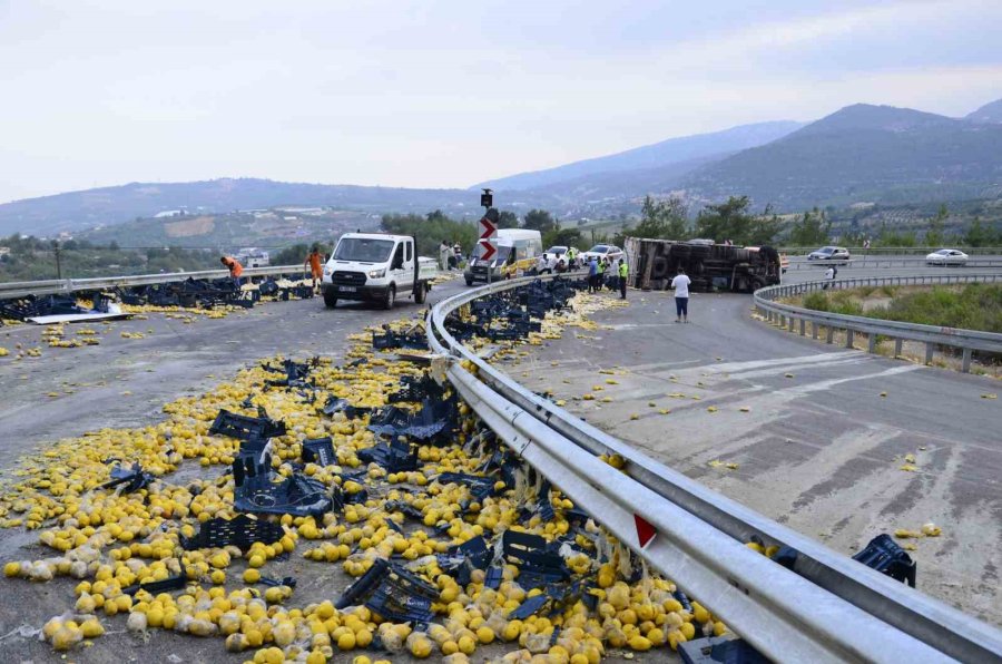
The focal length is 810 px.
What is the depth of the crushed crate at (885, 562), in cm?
374.8
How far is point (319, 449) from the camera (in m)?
7.22
